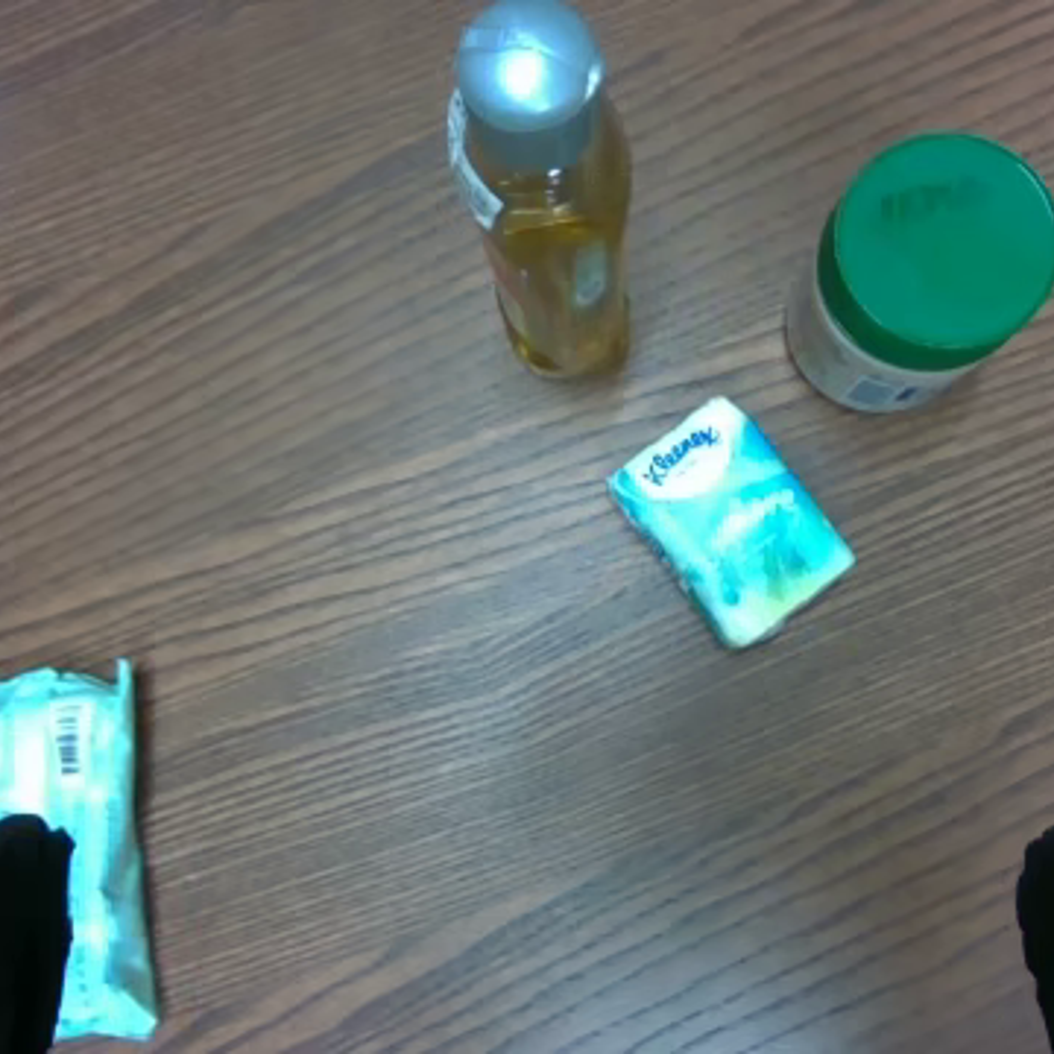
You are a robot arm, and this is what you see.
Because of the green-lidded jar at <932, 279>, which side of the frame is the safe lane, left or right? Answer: left
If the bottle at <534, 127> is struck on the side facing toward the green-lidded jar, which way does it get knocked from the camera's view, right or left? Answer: left
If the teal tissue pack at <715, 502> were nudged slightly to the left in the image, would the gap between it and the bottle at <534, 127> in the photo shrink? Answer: yes
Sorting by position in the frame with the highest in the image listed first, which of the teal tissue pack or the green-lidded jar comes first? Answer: the green-lidded jar
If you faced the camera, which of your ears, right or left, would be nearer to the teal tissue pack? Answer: left
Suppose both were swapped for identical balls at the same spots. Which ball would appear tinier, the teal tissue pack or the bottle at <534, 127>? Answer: the teal tissue pack
